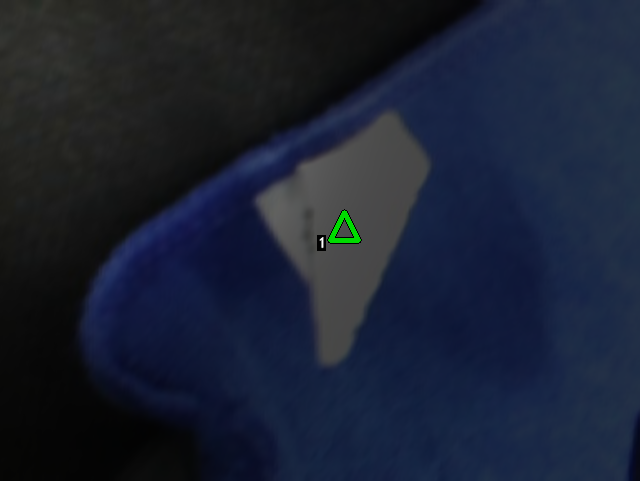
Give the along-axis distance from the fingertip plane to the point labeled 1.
1.5 cm.

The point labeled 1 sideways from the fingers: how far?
Left 1.0 cm.

